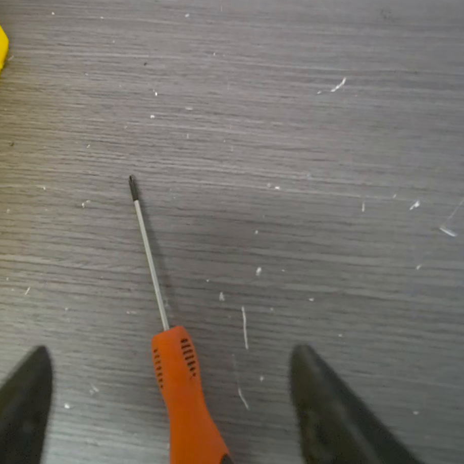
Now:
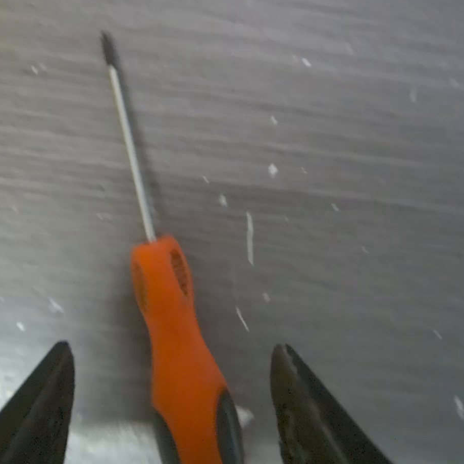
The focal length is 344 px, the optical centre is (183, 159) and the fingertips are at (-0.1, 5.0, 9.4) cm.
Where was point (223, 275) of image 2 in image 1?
[225, 360]
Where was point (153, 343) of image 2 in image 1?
[169, 416]
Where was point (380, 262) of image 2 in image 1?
[353, 345]
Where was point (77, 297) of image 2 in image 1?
[110, 380]
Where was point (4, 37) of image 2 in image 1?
[63, 183]
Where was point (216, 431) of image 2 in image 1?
out of view
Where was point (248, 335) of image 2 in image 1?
[248, 412]
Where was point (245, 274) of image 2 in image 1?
[242, 357]
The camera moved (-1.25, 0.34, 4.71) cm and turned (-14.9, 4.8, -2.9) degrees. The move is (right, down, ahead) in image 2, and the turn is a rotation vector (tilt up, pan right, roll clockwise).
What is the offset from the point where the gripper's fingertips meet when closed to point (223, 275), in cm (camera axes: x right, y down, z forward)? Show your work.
In image 1: (225, 360)
Lens distortion: small
Without the rotation = (225, 360) rotated by (14.9, -4.8, 2.9) degrees = (186, 254)
Shift in x = 186 - 223 = -37 px
Pixels from centre = 186 - 183 = 3 px
Depth = (focal length · move right - pixels from centre · move ahead) / shift = (344 · (-1.25) - 3 · 4.71) / (-37) = (-430 - 14.13) / (-37) = -444.13 / (-37) = 12.0 cm
Right of the camera ≈ 1.4 cm
Down from the camera ≈ 3.8 cm
Offset = (right, down, depth) - fingertips = (1.4, 3.8, 12.0) - (-0.1, 5.0, 9.4) = (1.5, -1.2, 2.6) cm
Is that point where the fingertips would close? no
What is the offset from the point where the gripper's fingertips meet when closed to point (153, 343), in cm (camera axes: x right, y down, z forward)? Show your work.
In image 1: (169, 416)
Lens distortion: small, but non-square pixels can throw off triangulation
Estimated depth ≈ 10.4 cm
Right of the camera ≈ -0.9 cm
Down from the camera ≈ 5.2 cm
Offset = (right, down, depth) - fingertips = (-0.9, 5.2, 10.4) - (-0.1, 5.0, 9.4) = (-0.8, 0.2, 1.0) cm
Is that point where the fingertips would close? maybe
